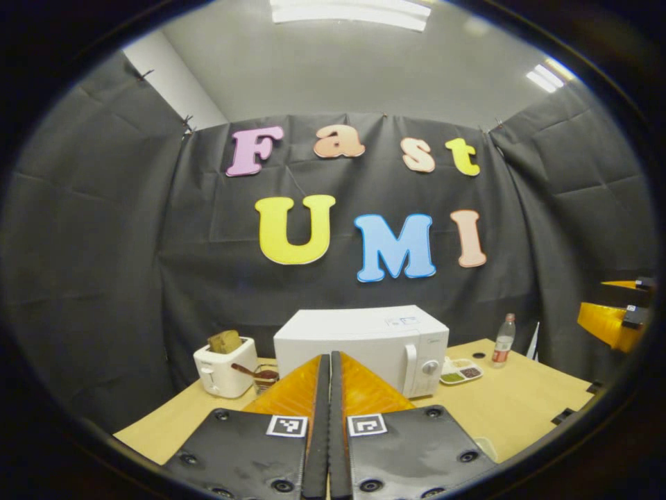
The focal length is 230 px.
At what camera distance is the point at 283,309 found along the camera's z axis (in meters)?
0.873

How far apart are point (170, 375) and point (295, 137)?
1.515 meters

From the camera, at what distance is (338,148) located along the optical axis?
1028 millimetres

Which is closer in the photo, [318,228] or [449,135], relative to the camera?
[318,228]

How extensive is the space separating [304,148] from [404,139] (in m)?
0.549

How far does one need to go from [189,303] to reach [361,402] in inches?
39.78

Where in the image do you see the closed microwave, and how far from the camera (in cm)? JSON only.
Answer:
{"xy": [363, 339], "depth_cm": 46.8}

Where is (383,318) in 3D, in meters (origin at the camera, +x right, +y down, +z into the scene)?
(0.150, 0.228, 0.615)

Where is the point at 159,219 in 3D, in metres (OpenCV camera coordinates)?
(-0.830, -0.172, 0.815)

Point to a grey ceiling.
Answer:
[370,76]

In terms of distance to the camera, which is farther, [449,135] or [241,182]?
[449,135]

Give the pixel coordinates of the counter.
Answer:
[528, 410]

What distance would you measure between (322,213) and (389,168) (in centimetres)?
43.1

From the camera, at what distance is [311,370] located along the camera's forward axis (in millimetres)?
116

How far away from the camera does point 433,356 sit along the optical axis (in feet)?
1.501

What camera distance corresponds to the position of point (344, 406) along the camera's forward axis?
0.076 meters

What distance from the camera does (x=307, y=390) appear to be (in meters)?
0.092

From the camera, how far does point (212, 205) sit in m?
0.913

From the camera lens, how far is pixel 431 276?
937 mm

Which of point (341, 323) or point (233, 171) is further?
point (233, 171)
